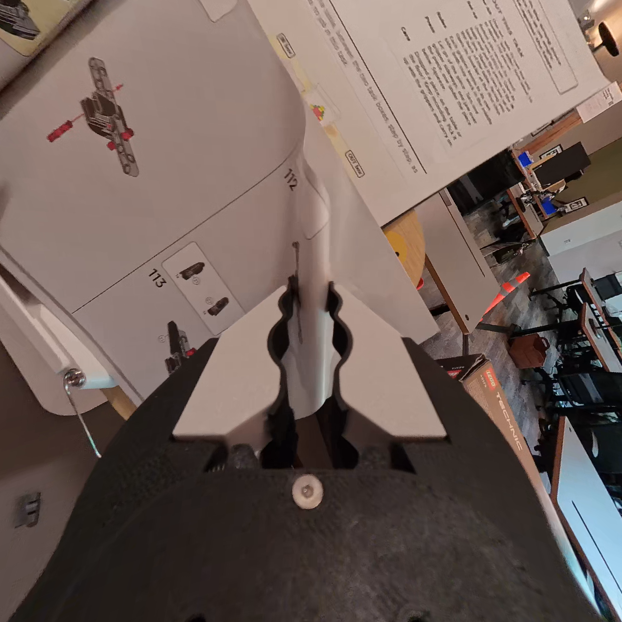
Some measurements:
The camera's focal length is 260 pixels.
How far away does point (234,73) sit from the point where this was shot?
~138 mm
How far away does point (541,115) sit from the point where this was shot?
~178 mm
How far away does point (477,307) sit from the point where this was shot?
~1541 mm
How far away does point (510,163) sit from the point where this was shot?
~2460 mm
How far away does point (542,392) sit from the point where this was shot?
~3627 mm
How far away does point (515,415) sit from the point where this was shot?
~2982 mm
